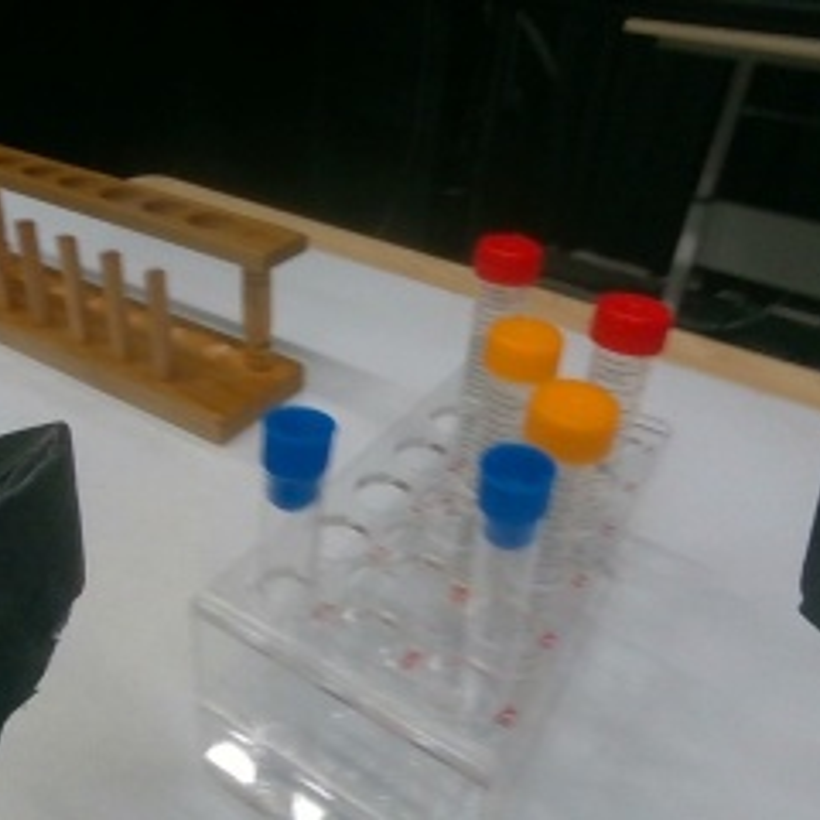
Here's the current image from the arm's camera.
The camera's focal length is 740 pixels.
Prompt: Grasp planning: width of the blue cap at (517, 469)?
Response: ~14 mm

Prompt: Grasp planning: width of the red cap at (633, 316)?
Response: ~20 mm

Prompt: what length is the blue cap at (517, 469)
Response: ~22 mm

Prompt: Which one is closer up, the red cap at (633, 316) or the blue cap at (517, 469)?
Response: the blue cap

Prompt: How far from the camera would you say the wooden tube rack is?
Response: ~372 mm

